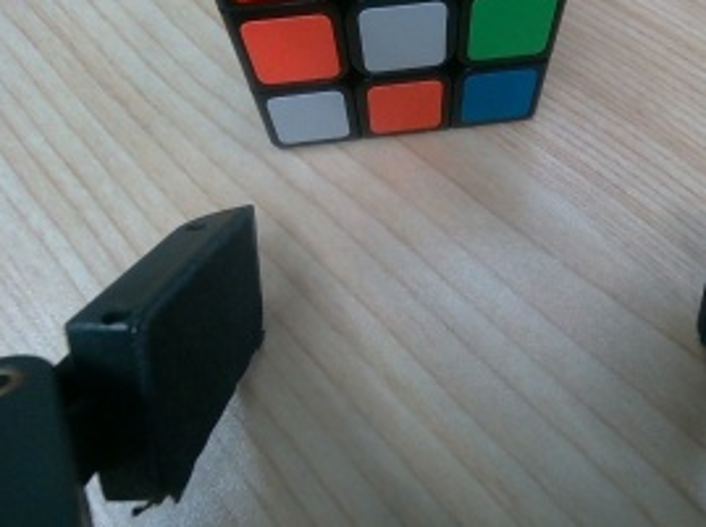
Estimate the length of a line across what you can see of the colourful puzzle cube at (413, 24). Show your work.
Real size ≈ 5.5 cm
Edges: (227, 24), (557, 24)
Apparent size = 557 - 227 = 330 px
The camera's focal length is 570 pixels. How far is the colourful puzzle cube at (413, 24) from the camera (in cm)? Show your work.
Distance = focal length · real size / apparent size = 570 · 5.5 / 330 = 9.5 cm
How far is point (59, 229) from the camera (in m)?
0.111
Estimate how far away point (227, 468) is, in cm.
9.1
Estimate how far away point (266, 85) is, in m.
0.101
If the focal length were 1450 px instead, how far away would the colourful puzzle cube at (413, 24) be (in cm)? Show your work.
Distance = focal length · real size / apparent size = 1450 · 5.5 / 330 = 24.2 cm
